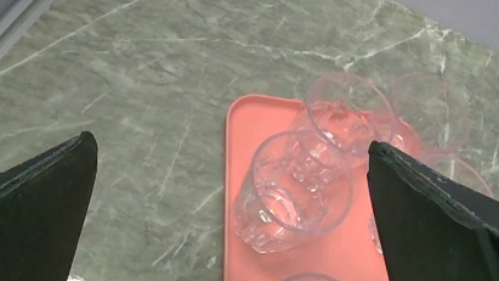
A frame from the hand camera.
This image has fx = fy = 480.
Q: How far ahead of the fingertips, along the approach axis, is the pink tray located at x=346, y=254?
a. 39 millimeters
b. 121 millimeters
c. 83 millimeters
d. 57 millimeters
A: c
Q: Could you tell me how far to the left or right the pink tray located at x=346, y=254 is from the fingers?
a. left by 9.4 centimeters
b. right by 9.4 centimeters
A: b
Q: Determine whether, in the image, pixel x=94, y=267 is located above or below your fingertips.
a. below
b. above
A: a
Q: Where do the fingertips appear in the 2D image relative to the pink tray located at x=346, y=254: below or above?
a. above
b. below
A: a
